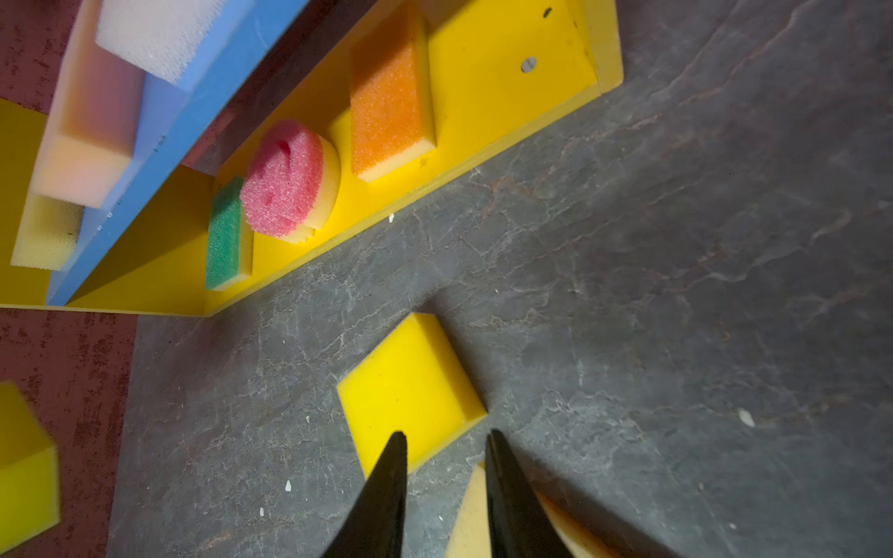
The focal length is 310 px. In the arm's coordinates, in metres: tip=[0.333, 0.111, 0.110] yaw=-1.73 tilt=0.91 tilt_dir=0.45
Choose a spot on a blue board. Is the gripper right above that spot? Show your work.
Blue board: at (181, 107)
Spot straight below the gripper: (543, 405)
Gap right in the picture ≈ -0.106 m
Gap up in the picture ≈ 0.130 m
Picture right, in the arm's axes = (cos(yaw), sin(yaw)) = (cos(-1.73), sin(-1.73)) = (-0.159, -0.987)
Picture up, in the arm's axes = (-sin(yaw), cos(yaw)) = (0.987, -0.159)
Move = gap right * picture right + gap up * picture up = -0.106 * (-0.159, -0.987) + 0.130 * (0.987, -0.159) = (0.145, 0.084) m
Goal = tip + move = (0.333, 0.111) + (0.145, 0.084) = (0.478, 0.195) m
Distance to move = sqrt(0.145^2 + 0.084^2) = 0.168 m
Lined up (within 0.02 m)? 0.168 >= 0.02, so no
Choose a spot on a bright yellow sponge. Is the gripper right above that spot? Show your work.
Bright yellow sponge: at (407, 390)
Spot straight below the gripper: (543, 405)
Gap right in the picture ≈ -0.073 m
Gap up in the picture ≈ 0.006 m
Picture right, in the arm's axes = (cos(yaw), sin(yaw)) = (cos(-1.73), sin(-1.73)) = (-0.159, -0.987)
Picture up, in the arm's axes = (-sin(yaw), cos(yaw)) = (0.987, -0.159)
Move = gap right * picture right + gap up * picture up = -0.073 * (-0.159, -0.987) + 0.006 * (0.987, -0.159) = (0.018, 0.071) m
Goal = tip + move = (0.333, 0.111) + (0.018, 0.071) = (0.351, 0.182) m
Distance to move = sqrt(0.018^2 + 0.071^2) = 0.073 m
Lined up (within 0.02 m)? 0.073 >= 0.02, so no
